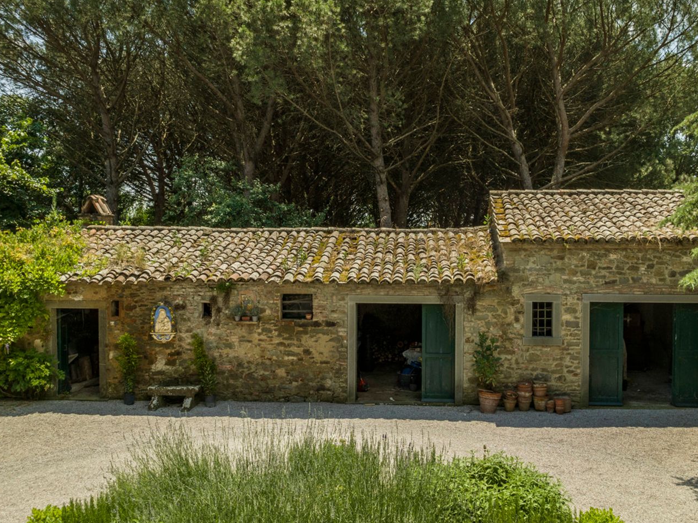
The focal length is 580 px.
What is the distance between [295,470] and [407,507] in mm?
1382

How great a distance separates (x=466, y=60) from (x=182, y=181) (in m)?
10.0

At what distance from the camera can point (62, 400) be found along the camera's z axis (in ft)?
41.9

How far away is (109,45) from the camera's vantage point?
66.7 feet

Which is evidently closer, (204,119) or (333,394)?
(333,394)

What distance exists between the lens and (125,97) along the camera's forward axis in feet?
72.3

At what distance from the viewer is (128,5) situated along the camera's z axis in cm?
1815

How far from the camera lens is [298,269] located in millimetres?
12012

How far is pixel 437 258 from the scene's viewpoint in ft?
40.0

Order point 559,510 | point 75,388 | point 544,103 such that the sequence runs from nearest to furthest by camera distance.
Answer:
point 559,510 → point 75,388 → point 544,103

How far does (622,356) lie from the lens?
11545mm

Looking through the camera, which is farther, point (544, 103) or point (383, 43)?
point (544, 103)

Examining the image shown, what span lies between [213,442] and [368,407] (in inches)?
138

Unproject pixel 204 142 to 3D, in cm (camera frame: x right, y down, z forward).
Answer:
(-524, -437, 2163)

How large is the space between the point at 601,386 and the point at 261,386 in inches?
274

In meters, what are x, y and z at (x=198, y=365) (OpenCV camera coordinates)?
(-3.02, 2.09, 12.21)

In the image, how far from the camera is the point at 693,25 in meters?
16.2

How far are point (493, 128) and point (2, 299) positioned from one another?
14.7 meters

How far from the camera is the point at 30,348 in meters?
12.7

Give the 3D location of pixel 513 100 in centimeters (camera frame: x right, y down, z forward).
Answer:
(533, -523, 1824)

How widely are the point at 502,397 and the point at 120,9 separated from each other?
16.1 m

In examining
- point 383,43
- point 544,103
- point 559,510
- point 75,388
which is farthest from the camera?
point 544,103

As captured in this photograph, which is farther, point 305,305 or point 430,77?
point 430,77
